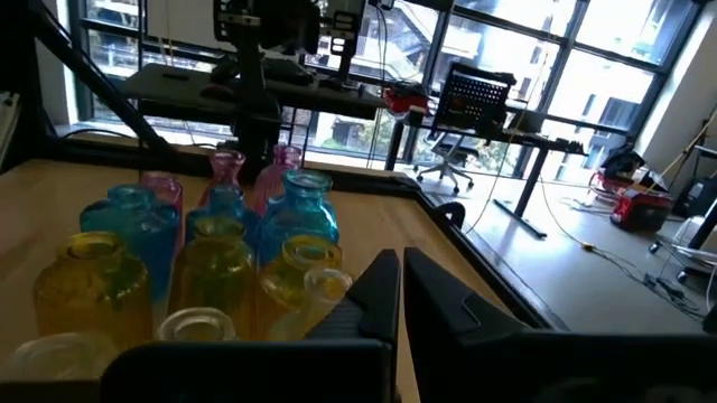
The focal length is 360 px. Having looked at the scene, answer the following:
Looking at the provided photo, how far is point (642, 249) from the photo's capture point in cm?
336.5

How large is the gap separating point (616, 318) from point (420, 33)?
9.357 feet

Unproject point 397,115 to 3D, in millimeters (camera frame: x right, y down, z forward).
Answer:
(238, -644, 2706)

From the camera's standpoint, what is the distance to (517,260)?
2.667 m

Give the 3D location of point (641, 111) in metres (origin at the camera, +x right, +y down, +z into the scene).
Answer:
(3.406, -1.130, 4.467)

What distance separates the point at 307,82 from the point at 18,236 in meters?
0.882

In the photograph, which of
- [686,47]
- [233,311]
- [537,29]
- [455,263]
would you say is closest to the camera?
[233,311]

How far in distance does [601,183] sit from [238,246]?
516.1 centimetres

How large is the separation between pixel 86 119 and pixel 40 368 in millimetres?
3502

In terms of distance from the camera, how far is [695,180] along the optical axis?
4.556 meters

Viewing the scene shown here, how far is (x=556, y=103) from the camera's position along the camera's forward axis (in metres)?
4.221

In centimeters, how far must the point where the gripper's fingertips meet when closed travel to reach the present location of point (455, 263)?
51.5

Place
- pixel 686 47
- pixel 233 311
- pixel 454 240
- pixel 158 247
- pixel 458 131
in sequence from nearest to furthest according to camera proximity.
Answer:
pixel 233 311
pixel 158 247
pixel 454 240
pixel 458 131
pixel 686 47

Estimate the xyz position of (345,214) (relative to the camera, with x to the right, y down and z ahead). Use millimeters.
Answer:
(-36, 21, 687)

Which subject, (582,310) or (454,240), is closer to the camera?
(454,240)

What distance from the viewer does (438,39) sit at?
3560 mm

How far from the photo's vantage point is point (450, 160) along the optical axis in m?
3.917

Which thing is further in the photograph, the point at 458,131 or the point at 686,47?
the point at 686,47

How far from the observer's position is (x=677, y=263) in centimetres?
313.3

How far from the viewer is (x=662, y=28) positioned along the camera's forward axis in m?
4.032

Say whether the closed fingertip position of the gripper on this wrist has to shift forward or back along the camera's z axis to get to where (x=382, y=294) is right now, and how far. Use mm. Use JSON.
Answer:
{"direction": "back", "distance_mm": 35}

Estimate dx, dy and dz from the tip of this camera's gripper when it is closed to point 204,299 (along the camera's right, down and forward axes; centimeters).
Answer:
(-11.7, 4.5, 13.2)

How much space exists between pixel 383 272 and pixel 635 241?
14.231 feet

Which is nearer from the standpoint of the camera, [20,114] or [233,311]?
[233,311]

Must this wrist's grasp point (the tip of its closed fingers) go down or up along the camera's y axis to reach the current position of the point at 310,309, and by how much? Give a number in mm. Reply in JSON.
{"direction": "down", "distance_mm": 38}

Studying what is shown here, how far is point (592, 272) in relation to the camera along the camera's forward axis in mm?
2717

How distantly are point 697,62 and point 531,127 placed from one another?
275.2cm
